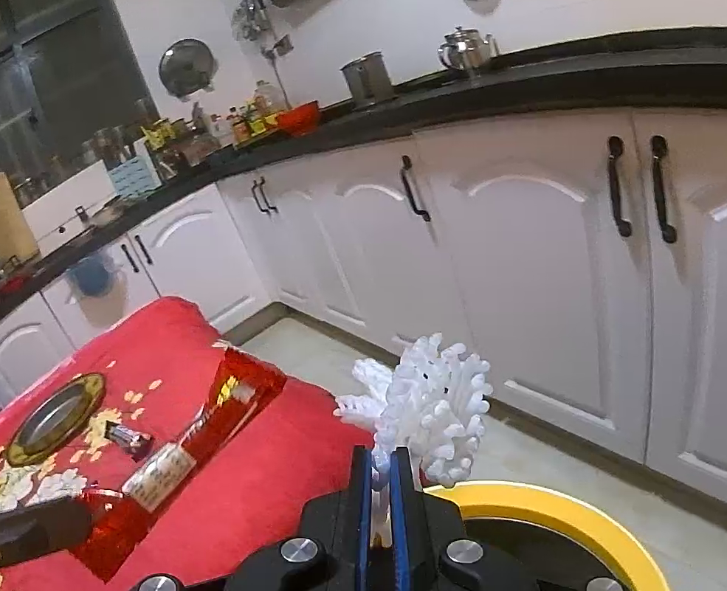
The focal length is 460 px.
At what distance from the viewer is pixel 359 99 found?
4.089 feet

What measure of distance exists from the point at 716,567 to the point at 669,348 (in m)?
0.400

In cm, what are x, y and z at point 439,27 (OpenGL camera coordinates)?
(21.5, 81.1, -117.5)

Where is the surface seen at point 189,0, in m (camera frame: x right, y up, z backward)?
(-0.943, 1.632, -1.947)

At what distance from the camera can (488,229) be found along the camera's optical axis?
0.700 meters

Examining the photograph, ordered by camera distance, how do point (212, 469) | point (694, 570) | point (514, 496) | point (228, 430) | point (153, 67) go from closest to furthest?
point (228, 430) < point (514, 496) < point (212, 469) < point (694, 570) < point (153, 67)

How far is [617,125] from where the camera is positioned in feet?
1.405

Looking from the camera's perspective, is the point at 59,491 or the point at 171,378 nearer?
the point at 59,491

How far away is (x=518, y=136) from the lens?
55.6cm

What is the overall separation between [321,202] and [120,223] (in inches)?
36.60

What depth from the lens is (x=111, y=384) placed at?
0.539 meters

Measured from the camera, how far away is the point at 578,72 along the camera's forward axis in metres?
0.416

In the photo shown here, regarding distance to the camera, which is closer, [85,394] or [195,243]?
[85,394]

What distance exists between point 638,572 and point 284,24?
7.101 ft

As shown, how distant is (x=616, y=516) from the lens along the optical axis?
25.75 inches

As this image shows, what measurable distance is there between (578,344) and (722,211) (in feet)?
1.127

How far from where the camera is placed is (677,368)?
50.6 centimetres
